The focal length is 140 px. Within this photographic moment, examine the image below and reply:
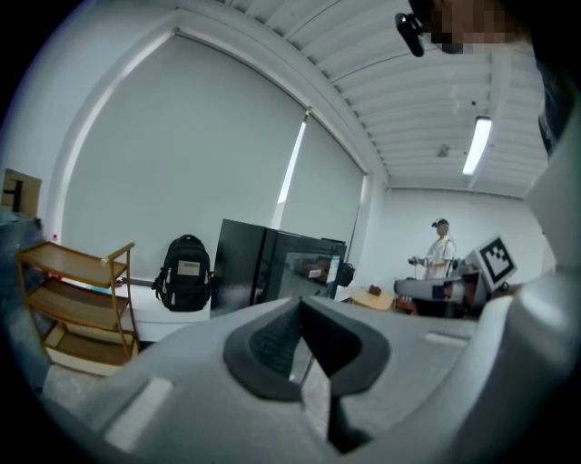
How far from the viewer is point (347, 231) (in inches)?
86.92

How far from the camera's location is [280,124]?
1.153 metres

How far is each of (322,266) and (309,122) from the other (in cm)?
169.2

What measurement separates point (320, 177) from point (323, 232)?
2.330 ft

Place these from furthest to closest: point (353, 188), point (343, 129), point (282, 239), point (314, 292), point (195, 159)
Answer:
point (353, 188) > point (343, 129) > point (195, 159) > point (314, 292) > point (282, 239)

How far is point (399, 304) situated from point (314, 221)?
2.176 meters

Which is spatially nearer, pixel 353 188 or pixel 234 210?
pixel 234 210

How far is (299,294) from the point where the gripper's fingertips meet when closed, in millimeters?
289

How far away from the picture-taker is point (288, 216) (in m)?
1.364

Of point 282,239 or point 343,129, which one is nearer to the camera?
point 282,239

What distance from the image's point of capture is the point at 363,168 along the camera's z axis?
7.381ft

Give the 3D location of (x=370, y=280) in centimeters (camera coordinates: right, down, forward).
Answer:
(178.0, 115.3, 284.3)

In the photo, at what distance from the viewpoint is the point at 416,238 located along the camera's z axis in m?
2.407

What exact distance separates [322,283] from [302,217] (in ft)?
3.584

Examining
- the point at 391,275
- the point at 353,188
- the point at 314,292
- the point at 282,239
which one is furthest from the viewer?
the point at 391,275

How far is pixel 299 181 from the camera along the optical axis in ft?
4.580

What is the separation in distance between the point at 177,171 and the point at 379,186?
3.215m

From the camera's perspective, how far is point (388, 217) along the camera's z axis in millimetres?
2843

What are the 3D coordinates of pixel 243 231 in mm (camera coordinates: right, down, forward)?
(-143, 1, 375)

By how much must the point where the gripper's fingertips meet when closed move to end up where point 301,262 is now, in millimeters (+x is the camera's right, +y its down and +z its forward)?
(12, 29, 245)

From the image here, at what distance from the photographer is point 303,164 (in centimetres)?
140.7

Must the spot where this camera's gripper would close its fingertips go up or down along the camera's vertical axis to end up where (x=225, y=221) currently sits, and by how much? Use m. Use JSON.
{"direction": "up", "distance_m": 0.091}

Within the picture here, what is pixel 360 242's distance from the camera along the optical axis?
231.6 centimetres

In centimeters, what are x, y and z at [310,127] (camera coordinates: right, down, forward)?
(19.9, -124.1, 139.7)

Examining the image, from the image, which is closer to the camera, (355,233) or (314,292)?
(314,292)

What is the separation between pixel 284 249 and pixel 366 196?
259.4 centimetres

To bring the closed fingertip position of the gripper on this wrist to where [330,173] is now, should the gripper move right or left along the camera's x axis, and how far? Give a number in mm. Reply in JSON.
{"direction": "right", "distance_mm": 487}
